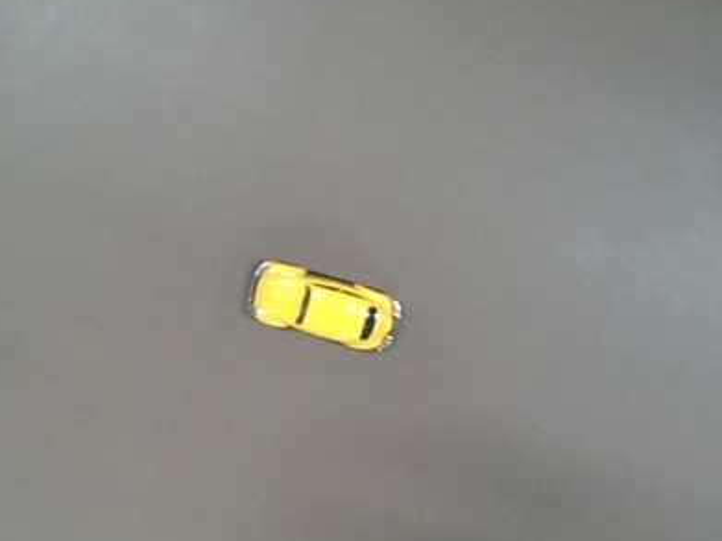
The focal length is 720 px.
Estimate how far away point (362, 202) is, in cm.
53.6
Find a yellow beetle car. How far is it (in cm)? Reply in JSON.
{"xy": [290, 296], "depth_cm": 52.1}
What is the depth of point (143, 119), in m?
0.527
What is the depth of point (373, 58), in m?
0.513
